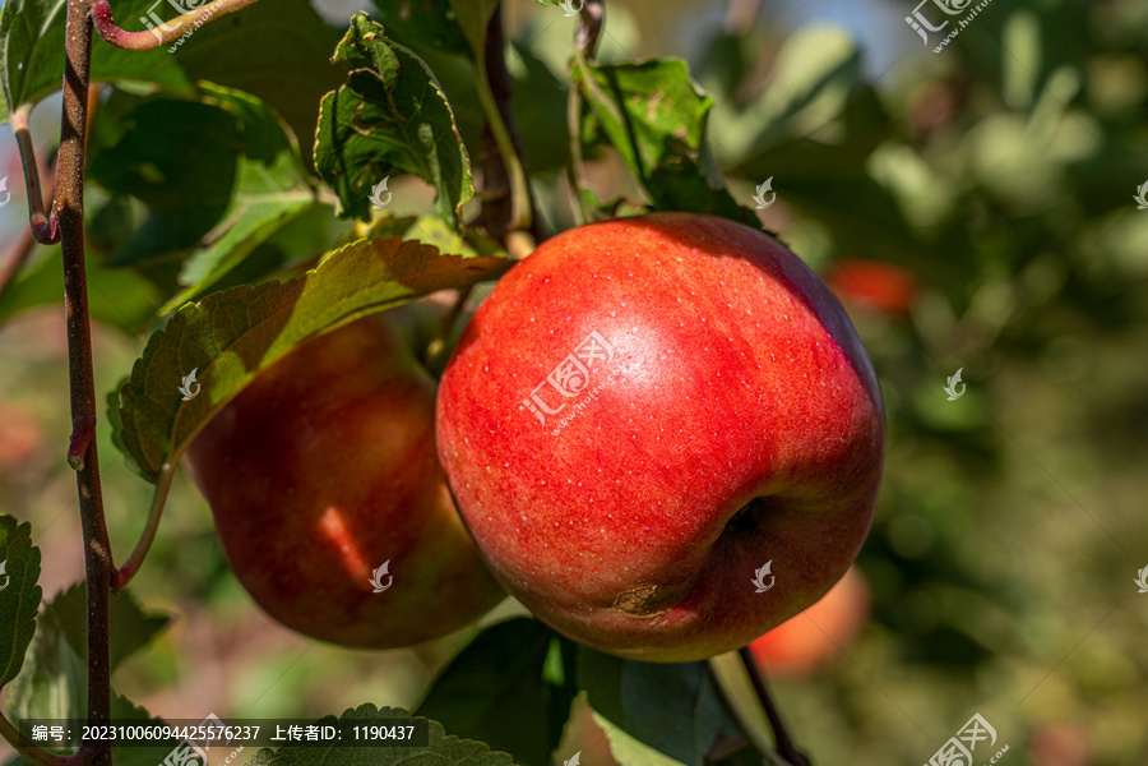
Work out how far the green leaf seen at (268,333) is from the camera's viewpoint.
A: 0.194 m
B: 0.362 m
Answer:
A
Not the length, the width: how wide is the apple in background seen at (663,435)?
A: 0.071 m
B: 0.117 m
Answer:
A
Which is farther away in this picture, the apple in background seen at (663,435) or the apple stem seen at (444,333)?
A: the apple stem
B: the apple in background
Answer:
A
